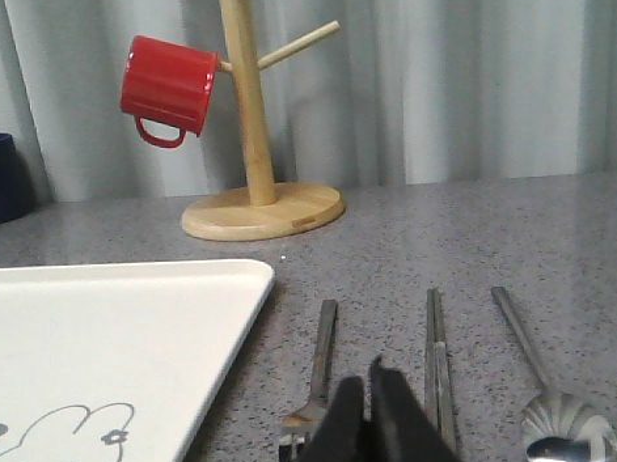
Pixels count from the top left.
How do I reposition the tool tip sideways and up or down so it's aimed at the spoon in cm? Count right and up as positive. +7.8, -8.9
I need the approach-axis distance from the fingertips to the spoon. Measure in cm. 11.1
Looking at this frame, how far are the fingertips from the fork handle at (318,385) in cm? 20.8
How far is the fingertip position from the tray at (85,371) in cm? 28.2
